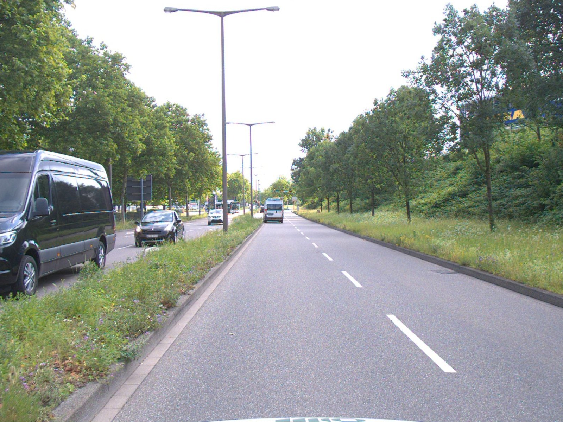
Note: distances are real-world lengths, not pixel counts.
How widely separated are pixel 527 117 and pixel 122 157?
28136mm

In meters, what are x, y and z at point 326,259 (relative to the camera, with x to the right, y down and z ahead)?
(1.39, 1.43, 17.65)

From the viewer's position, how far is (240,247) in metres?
21.2

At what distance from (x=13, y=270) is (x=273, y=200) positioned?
5250 centimetres

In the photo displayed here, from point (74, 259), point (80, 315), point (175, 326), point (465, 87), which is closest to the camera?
point (80, 315)

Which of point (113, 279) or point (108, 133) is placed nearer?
point (113, 279)

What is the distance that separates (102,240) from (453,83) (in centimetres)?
1519

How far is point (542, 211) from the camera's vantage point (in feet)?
70.4

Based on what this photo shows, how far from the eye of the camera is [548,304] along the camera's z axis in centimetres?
951

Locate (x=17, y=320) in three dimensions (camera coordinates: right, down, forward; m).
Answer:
(-2.40, 0.95, 5.21)

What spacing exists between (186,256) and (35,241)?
10.9ft

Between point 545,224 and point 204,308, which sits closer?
point 204,308

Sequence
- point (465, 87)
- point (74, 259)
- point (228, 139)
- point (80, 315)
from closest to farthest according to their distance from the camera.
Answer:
point (80, 315) < point (74, 259) < point (465, 87) < point (228, 139)

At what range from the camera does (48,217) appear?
10970mm

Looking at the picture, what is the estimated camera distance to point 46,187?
12.4m

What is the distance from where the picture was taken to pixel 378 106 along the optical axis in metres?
38.2

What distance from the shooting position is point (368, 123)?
38.3 meters

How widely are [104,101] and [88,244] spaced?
25983mm

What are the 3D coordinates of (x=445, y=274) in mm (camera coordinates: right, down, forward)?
(3988, 1469, 13778)

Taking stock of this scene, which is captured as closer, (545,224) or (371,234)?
(545,224)

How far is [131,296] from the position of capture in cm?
810

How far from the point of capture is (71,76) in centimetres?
2293

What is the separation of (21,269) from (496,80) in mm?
18883
